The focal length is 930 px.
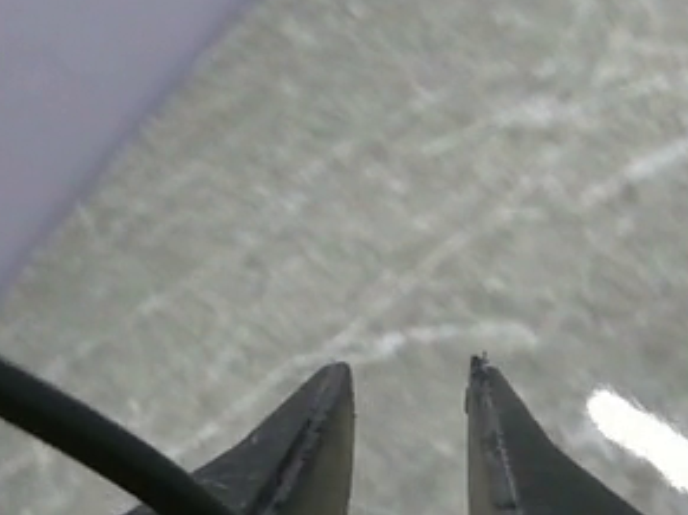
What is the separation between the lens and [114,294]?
700 millimetres

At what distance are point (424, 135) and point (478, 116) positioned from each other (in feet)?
0.128

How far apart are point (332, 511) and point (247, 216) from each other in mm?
533

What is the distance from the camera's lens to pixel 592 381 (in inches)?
16.57

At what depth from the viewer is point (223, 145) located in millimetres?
717

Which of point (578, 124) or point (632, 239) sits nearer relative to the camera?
point (632, 239)

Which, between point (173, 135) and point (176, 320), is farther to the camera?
point (173, 135)

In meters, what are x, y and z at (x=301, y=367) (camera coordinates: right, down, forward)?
(-0.024, 0.064, 0.542)

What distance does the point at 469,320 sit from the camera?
48.4 centimetres

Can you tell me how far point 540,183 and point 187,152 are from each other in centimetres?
33.4

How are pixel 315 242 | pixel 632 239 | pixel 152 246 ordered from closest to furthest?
pixel 632 239 < pixel 315 242 < pixel 152 246

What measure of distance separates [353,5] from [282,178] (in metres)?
0.157

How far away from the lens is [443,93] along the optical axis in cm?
59.4

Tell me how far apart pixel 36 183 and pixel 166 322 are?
0.749 ft

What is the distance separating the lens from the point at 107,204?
2.548 feet

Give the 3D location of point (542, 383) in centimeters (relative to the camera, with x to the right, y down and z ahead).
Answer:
(9.5, 6.0, 43.6)

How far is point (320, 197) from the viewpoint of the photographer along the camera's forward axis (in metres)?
0.613

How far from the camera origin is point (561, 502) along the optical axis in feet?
0.288

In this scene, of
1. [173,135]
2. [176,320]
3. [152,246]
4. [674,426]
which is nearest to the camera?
[674,426]

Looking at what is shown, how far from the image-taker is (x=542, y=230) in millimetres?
485

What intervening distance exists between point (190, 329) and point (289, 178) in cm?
12.2

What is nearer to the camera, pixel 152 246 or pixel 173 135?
pixel 152 246

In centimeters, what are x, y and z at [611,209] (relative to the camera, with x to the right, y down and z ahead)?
(13.7, -2.5, 46.6)
